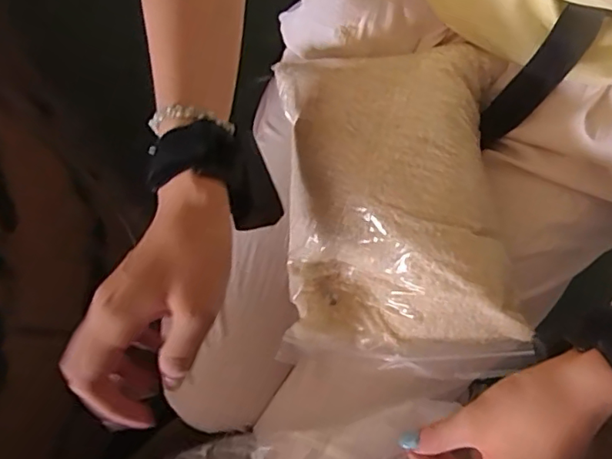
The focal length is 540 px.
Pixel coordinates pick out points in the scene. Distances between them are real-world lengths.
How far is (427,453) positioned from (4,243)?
1.387 ft

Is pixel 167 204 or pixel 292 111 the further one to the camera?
pixel 292 111

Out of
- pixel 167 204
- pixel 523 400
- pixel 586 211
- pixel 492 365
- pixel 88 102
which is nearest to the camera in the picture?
pixel 523 400

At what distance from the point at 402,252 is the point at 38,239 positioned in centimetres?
41.1

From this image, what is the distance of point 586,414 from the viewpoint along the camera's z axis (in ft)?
0.910

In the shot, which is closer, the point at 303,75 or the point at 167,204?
the point at 167,204

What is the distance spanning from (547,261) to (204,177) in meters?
0.289

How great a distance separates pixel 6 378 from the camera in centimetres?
53.6

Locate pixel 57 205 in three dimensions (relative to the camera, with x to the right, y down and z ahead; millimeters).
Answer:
(-271, -28, 660)

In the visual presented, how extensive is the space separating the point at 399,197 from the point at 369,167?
0.031 m

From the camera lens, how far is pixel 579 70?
38.0cm

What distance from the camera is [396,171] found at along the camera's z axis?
381mm

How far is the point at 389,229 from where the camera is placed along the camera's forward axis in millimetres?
376

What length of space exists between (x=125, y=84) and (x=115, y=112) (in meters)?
0.101

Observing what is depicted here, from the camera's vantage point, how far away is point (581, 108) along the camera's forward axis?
1.287ft

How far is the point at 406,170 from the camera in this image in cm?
38.0

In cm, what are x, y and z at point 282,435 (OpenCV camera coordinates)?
(-1.5, 16.5, 45.1)

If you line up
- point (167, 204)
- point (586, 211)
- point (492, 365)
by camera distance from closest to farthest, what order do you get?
point (167, 204) < point (492, 365) < point (586, 211)

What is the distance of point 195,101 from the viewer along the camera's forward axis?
34.7 centimetres

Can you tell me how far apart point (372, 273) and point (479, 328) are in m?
0.090

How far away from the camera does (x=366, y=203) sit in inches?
15.12

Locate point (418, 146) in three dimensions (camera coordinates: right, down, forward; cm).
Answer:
(8.2, -6.0, 38.2)
